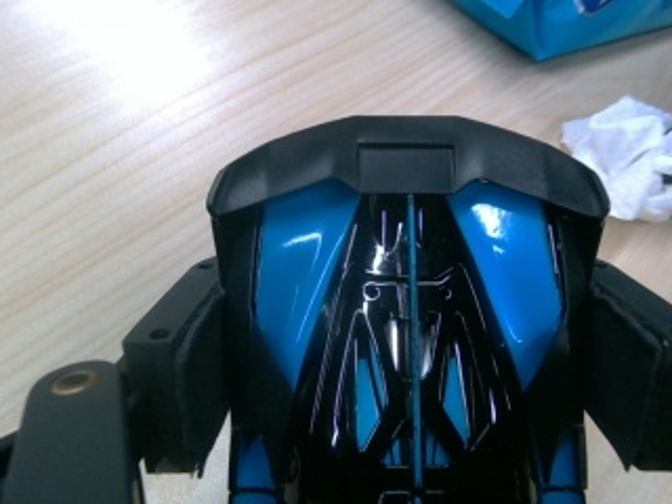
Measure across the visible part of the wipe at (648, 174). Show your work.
Real size ≈ 4.5 cm
Endpoints: (643, 220), (657, 109)
Apparent size = √((657 - 643)² + (220 - 109)²) = 112 px
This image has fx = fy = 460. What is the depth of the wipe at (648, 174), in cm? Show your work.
Distance from the camera = focal length × real size / apparent size = 460 × 4.5 / 112 = 18.5 cm
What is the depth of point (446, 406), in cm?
7.6
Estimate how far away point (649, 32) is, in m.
0.26
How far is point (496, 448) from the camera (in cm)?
7.5
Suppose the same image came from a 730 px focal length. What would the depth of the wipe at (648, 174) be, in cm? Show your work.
Distance from the camera = focal length × real size / apparent size = 730 × 4.5 / 112 = 29.3 cm
